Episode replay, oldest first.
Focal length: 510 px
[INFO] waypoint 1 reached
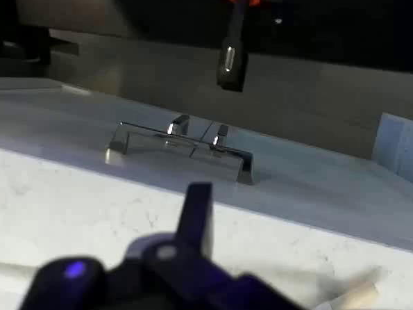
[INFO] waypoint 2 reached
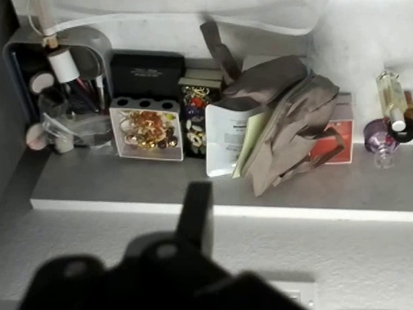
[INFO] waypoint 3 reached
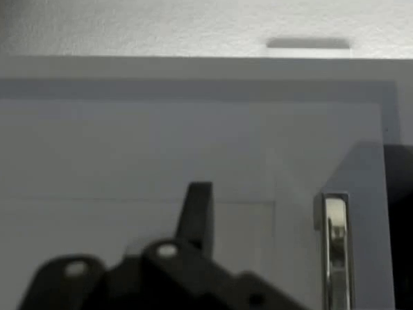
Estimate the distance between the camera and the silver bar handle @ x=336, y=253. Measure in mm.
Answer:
215 millimetres
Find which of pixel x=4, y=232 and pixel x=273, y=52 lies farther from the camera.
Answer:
pixel x=273, y=52
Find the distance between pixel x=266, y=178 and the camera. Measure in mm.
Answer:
255 millimetres
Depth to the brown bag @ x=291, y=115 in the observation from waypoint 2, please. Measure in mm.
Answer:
660 millimetres
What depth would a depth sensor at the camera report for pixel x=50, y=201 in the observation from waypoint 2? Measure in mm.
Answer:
828 millimetres
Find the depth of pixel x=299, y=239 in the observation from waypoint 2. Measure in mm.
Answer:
766 millimetres
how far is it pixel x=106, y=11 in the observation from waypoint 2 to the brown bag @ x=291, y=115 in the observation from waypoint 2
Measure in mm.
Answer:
313 millimetres
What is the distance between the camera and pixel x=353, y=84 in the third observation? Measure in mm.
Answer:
290 millimetres
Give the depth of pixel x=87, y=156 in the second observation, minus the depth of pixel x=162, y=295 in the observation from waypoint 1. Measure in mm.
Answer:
782 millimetres
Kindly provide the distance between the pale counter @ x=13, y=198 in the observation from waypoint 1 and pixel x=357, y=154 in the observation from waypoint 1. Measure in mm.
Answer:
992 millimetres
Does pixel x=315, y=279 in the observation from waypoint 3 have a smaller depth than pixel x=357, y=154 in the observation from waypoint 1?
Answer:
yes
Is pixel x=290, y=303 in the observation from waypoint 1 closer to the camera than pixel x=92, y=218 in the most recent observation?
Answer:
yes
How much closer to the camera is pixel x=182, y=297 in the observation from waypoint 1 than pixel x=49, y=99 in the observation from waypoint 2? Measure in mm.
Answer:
729 millimetres
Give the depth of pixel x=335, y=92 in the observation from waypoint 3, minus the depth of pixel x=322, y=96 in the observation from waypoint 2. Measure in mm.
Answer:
-370 millimetres
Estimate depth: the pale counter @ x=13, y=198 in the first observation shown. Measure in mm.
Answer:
367 millimetres
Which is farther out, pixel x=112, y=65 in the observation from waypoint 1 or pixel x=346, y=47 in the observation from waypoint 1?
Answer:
pixel x=112, y=65 in the observation from waypoint 1
